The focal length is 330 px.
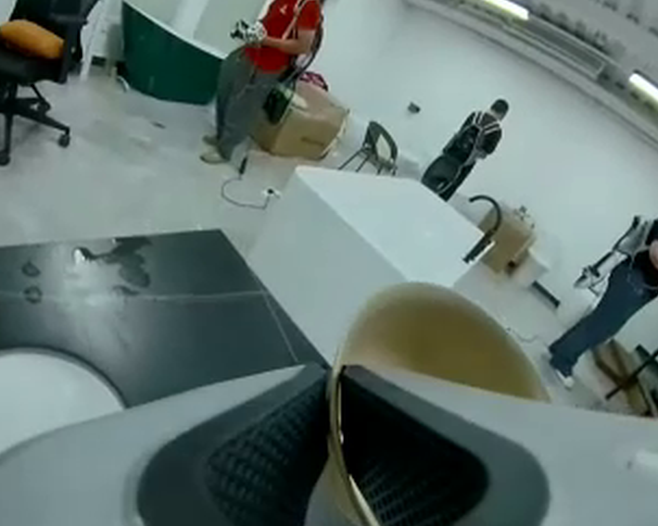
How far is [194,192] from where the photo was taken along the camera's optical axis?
5.829 ft

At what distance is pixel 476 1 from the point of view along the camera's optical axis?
3319 mm

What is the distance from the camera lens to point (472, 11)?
3.524m

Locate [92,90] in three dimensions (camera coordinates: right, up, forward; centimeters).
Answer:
(-182.4, 123.7, 193.8)

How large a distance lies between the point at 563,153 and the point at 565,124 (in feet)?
1.255

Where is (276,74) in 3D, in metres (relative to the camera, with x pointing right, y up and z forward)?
(-0.340, 1.188, 1.846)

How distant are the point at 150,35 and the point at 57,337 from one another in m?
2.763

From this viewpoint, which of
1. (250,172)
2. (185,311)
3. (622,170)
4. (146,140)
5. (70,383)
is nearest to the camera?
(70,383)

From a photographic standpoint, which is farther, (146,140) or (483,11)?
(483,11)

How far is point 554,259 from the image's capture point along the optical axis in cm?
397.9

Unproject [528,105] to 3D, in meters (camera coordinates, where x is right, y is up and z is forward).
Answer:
(2.737, 2.043, 3.666)

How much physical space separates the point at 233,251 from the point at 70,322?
0.196 meters

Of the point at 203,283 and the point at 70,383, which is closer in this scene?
the point at 70,383

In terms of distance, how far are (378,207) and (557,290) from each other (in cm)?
397.4

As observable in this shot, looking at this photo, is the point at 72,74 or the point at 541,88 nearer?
the point at 72,74

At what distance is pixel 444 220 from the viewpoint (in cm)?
189.4

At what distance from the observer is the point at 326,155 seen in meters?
3.446

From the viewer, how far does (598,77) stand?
310.7 centimetres

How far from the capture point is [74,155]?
55.16 inches

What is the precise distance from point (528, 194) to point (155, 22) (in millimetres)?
4673

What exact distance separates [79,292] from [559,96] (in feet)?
16.584

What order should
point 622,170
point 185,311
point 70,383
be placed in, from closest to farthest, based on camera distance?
point 70,383
point 185,311
point 622,170

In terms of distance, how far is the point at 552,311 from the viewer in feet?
12.294
